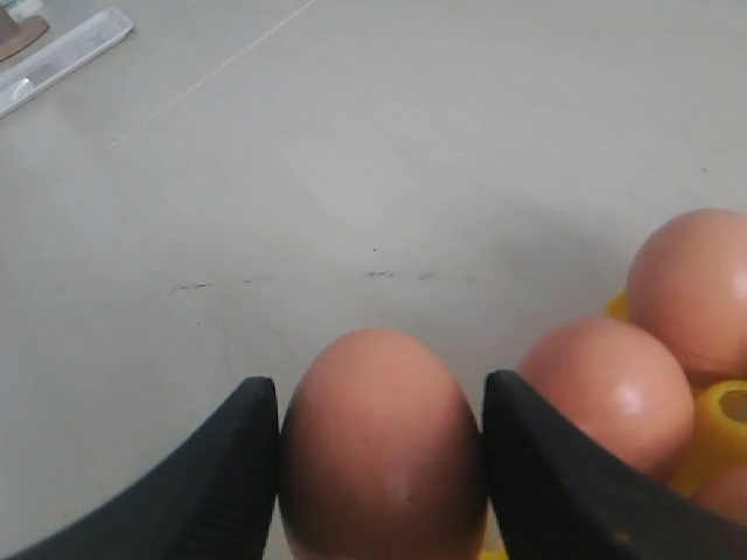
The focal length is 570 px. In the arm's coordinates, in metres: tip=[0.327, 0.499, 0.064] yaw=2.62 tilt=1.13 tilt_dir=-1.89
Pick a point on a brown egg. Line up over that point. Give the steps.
Brown egg: at (381, 450)
Where the gripper would land: (379, 418)
Offset right in the picture: about 0.005 m
Offset up in the picture: about -0.012 m
Picture right, in the arm's axes = (cos(yaw), sin(yaw)) = (cos(2.62), sin(2.62)) = (-0.867, 0.498)
Picture up, in the arm's axes = (-sin(yaw), cos(yaw)) = (-0.498, -0.867)
Move = offset right * picture right + offset up * picture up = 0.005 * (-0.867, 0.498) + (-0.012) * (-0.498, -0.867) = (0.002, 0.013) m
Target = tip + move = (0.327, 0.499) + (0.002, 0.013) = (0.329, 0.512) m
Distance to move = sqrt(0.002^2 + 0.013^2) = 0.013 m
Already lined up (within 0.02 m)? 0.013 < 0.02, so yes
